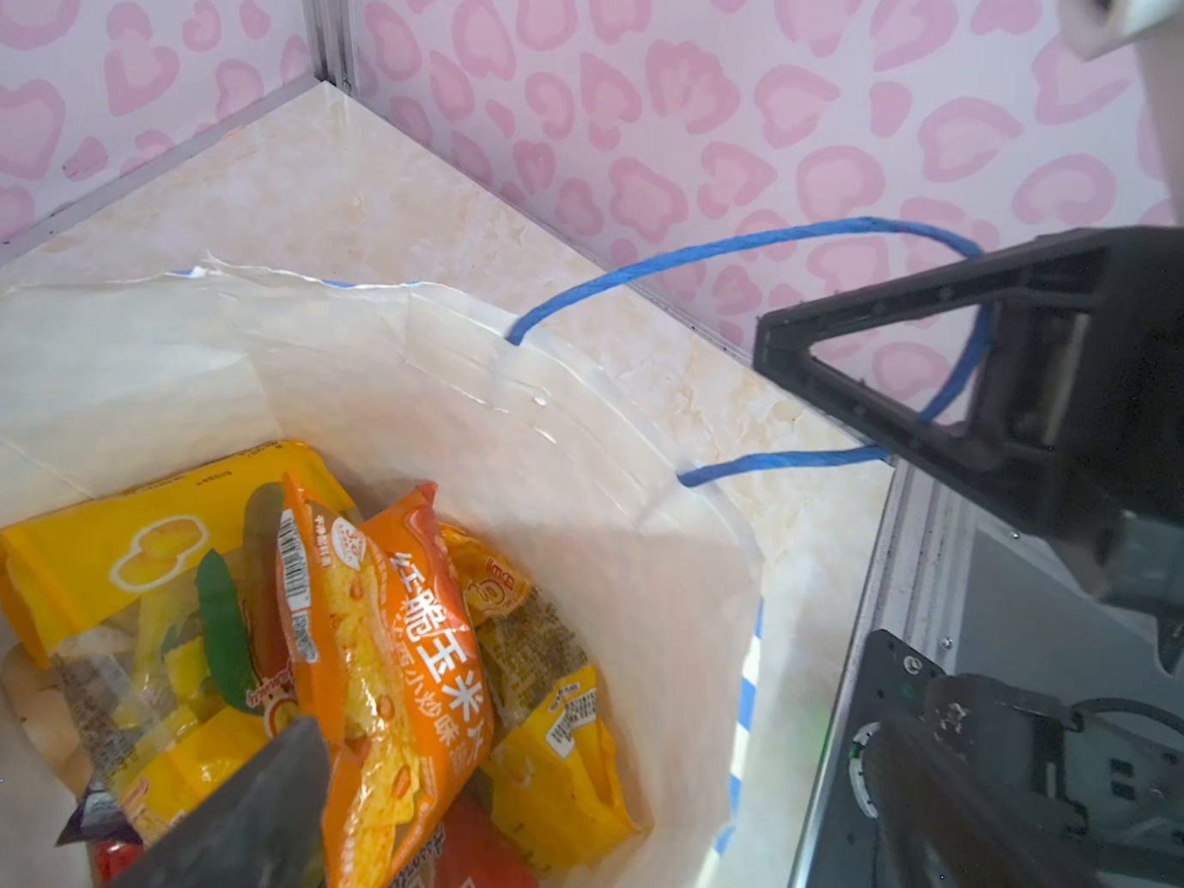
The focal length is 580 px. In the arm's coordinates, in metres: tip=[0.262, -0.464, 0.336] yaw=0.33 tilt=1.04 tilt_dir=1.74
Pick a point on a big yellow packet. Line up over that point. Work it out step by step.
Big yellow packet: pixel (552, 765)
Spot straight below the gripper: (466, 788)
Error right in the image ≈ 0.033 m
Error up in the image ≈ 0.008 m
Image right, in the arm's axes = (cos(yaw), sin(yaw)) = (cos(0.33), sin(0.33)) = (0.946, 0.324)
Image up, in the arm's axes = (-sin(yaw), cos(yaw)) = (-0.324, 0.946)
Move = error right × image right + error up × image up = 0.033 × (0.946, 0.324) + 0.008 × (-0.324, 0.946) = (0.029, 0.018) m
Target = tip + move = (0.262, -0.464) + (0.029, 0.018) = (0.291, -0.446) m
Distance to move = √(0.029² + 0.018²) = 0.034 m
Lined up to begin with (within 0.02 m)? 0.034 ≥ 0.02, so no
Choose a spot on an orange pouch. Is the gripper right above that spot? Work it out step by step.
Orange pouch: pixel (386, 658)
Spot straight below the gripper: (466, 788)
Error right in the image ≈ -0.042 m
Error up in the image ≈ 0.035 m
Image right, in the arm's axes = (cos(yaw), sin(yaw)) = (cos(0.33), sin(0.33)) = (0.946, 0.324)
Image up, in the arm's axes = (-sin(yaw), cos(yaw)) = (-0.324, 0.946)
Move = error right × image right + error up × image up = -0.042 × (0.946, 0.324) + 0.035 × (-0.324, 0.946) = (-0.051, 0.020) m
Target = tip + move = (0.262, -0.464) + (-0.051, 0.020) = (0.211, -0.444) m
Distance to move = √((-0.051)² + 0.020²) = 0.055 m
Lined up (within 0.02 m)? 0.055 ≥ 0.02, so no
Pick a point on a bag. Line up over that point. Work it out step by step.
Bag: pixel (31, 400)
Spot straight below the gripper: (466, 788)
Error right in the image ≈ -0.161 m
Error up in the image ≈ 0.098 m
Image right, in the arm's axes = (cos(yaw), sin(yaw)) = (cos(0.33), sin(0.33)) = (0.946, 0.324)
Image up, in the arm's axes = (-sin(yaw), cos(yaw)) = (-0.324, 0.946)
Move = error right × image right + error up × image up = -0.161 × (0.946, 0.324) + 0.098 × (-0.324, 0.946) = (-0.184, 0.041) m
Target = tip + move = (0.262, -0.464) + (-0.184, 0.041) = (0.078, -0.423) m
Distance to move = √((-0.184)² + 0.041²) = 0.189 m
Lined up to begin with (within 0.02 m)? 0.189 ≥ 0.02, so no
